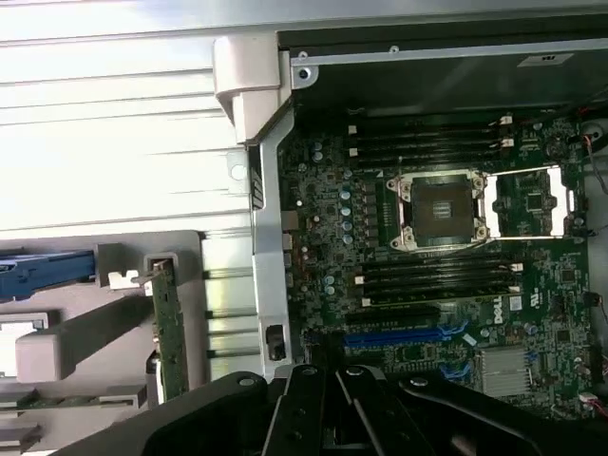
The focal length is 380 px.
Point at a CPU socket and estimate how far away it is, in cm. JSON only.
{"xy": [440, 203], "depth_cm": 35.4}
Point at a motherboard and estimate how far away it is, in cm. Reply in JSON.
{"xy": [435, 241], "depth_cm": 35.5}
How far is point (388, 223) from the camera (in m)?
0.354
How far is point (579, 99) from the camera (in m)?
0.343
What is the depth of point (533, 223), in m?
0.359
